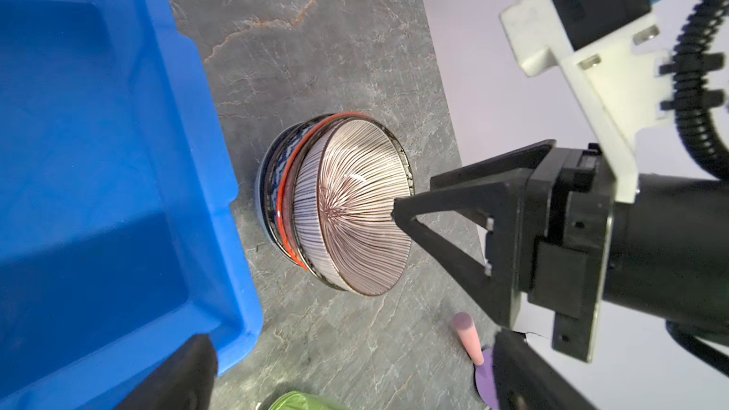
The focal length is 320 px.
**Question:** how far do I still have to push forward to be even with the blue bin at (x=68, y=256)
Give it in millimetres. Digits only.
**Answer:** 97

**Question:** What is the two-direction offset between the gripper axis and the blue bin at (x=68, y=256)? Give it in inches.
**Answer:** left: 6.9 / down: 1.8

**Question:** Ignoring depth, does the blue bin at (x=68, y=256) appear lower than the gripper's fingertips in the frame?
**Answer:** no

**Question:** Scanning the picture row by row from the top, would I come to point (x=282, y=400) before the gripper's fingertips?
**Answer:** no

